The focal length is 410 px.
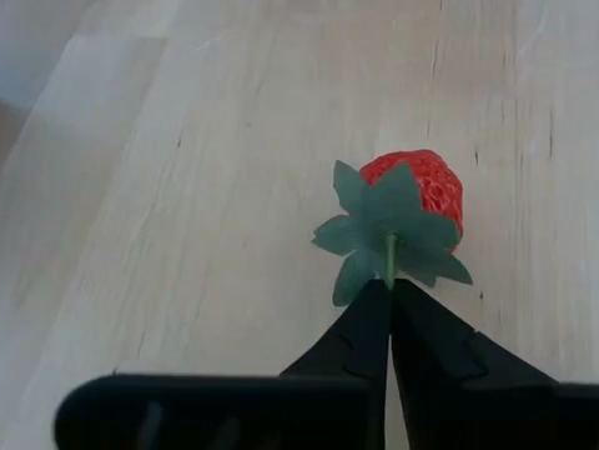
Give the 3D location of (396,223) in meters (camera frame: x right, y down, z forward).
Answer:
(0.028, -0.001, 0.114)

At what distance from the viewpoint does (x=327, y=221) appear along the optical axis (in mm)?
129

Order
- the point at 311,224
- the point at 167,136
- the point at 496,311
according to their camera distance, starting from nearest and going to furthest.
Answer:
the point at 496,311 → the point at 311,224 → the point at 167,136

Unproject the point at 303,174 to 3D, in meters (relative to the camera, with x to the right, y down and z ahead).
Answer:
(0.002, -0.017, 0.141)

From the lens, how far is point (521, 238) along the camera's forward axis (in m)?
0.117

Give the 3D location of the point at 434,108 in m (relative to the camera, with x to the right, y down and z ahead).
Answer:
(0.049, -0.042, 0.142)

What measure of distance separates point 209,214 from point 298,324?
0.050 metres

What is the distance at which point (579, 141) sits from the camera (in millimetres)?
126

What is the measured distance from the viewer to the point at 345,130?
0.477 ft

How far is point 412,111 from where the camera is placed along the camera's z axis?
14.3 centimetres

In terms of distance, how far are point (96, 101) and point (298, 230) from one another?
10.4 cm

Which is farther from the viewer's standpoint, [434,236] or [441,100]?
[441,100]

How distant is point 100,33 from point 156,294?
129 mm

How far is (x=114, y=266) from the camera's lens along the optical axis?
5.47 inches

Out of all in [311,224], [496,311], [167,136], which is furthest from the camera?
[167,136]

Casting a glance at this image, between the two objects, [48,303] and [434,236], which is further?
[48,303]

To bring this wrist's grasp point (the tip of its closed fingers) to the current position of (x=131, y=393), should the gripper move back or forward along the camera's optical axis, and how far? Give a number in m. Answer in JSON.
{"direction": "back", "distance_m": 0.071}

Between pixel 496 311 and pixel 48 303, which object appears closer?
pixel 496 311

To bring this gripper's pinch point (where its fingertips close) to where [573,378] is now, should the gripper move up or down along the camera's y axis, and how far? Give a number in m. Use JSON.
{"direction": "down", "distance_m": 0.021}

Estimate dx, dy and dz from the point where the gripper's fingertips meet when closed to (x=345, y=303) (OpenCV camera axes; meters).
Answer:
(-0.008, 0.003, 0.012)

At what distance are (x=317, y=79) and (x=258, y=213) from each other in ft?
0.196

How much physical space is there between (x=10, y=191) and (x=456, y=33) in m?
0.179

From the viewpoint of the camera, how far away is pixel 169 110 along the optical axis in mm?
164

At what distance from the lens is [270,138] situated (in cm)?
15.0

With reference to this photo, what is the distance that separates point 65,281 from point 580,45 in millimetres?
200

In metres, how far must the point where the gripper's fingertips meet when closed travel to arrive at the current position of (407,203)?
0.028

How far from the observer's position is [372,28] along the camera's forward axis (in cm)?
16.2
